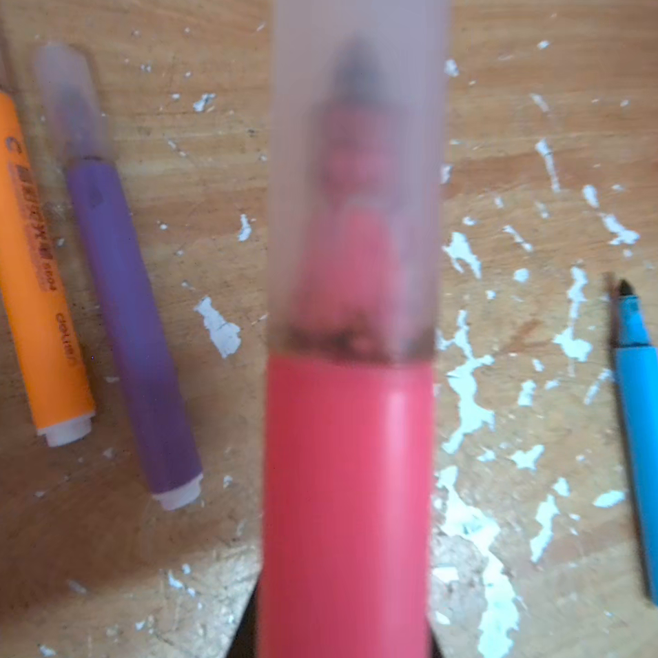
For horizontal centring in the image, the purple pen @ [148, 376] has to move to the right.
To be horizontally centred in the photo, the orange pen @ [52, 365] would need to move right.
